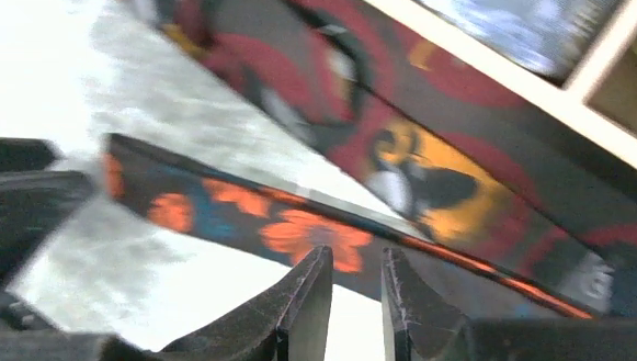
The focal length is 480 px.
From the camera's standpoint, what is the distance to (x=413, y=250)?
0.194 m

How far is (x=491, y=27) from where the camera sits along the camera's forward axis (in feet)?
0.380

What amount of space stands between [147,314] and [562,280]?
0.226m

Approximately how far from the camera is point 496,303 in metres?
0.180

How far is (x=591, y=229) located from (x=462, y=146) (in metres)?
0.056

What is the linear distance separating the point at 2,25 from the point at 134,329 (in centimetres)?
18.2

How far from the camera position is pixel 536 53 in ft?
0.382

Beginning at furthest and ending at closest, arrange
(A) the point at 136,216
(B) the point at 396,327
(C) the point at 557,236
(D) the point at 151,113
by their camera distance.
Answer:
(A) the point at 136,216 > (D) the point at 151,113 > (C) the point at 557,236 > (B) the point at 396,327

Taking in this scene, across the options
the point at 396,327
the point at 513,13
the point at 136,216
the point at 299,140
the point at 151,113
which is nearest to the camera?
the point at 396,327

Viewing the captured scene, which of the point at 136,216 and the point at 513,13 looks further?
the point at 136,216

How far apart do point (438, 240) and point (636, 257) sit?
72 mm

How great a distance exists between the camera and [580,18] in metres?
0.111

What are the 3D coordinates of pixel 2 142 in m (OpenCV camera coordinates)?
(-0.147, -0.018, 0.242)

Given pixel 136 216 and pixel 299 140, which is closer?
pixel 299 140

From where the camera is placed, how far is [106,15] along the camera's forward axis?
0.245m

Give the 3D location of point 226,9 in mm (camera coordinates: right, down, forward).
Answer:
(-36, -68, 197)

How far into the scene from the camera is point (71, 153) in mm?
280

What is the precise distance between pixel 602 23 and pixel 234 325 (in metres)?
0.110

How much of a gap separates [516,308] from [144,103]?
0.650 feet

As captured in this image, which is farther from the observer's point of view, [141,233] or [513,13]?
[141,233]

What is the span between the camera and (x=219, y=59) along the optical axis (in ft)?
0.697

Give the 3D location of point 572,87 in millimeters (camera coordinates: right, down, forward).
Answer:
(66, -24, 117)

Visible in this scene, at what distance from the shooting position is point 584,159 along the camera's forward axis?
158mm
